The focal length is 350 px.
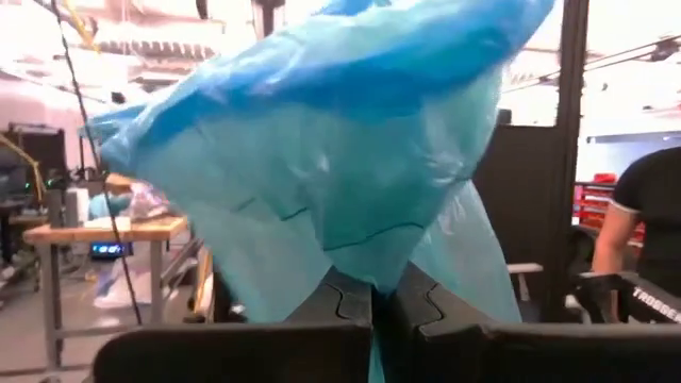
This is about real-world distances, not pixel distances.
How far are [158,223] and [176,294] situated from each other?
1.220m

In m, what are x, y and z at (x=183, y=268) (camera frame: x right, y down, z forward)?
(-1.285, 0.594, 2.765)

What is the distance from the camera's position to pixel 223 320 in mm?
962

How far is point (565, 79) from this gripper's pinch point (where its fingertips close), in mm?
639

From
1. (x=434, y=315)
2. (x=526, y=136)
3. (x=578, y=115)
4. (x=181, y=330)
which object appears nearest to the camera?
(x=181, y=330)

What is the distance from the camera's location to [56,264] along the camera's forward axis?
210.0cm

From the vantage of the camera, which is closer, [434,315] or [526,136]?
[434,315]

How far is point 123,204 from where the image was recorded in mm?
2233

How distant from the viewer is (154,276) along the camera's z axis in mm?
2219

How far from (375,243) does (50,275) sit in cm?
267.2

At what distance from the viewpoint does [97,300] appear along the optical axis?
2291 millimetres

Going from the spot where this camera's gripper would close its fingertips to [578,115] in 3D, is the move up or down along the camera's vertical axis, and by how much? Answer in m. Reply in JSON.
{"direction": "up", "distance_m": 0.153}

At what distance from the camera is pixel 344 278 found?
7.6 centimetres

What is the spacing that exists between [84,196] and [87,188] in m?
0.066

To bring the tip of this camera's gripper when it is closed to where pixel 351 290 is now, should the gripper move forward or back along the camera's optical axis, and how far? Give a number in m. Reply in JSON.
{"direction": "back", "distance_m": 0.040}

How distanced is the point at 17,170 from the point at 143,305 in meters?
2.135

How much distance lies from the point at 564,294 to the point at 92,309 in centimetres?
277.8

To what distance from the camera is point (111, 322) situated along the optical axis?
84.63 inches

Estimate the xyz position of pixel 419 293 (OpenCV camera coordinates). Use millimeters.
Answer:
(15, 20, 69)

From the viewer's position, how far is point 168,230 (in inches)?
83.11

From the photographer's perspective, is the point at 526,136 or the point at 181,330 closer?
the point at 181,330

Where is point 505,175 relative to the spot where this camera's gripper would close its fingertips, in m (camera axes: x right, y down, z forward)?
(0.379, -0.067, 0.712)

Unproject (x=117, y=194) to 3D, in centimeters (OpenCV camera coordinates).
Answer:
(-150.0, -0.5, 227.4)

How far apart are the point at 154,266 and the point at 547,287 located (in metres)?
2.262

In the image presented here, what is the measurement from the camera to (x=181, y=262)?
8.755 ft

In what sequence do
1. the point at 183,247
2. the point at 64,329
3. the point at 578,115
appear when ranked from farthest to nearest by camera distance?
1. the point at 183,247
2. the point at 64,329
3. the point at 578,115

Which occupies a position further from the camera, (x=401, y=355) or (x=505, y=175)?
(x=505, y=175)
